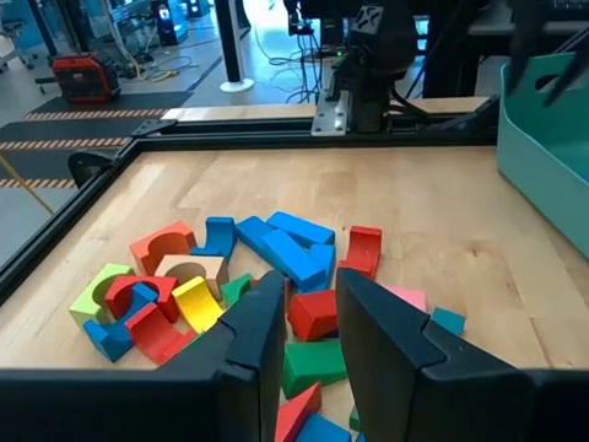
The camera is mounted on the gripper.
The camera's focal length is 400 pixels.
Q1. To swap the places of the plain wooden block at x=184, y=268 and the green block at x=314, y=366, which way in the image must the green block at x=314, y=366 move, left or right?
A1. Left

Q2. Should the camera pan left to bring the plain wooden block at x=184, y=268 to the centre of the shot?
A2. Yes

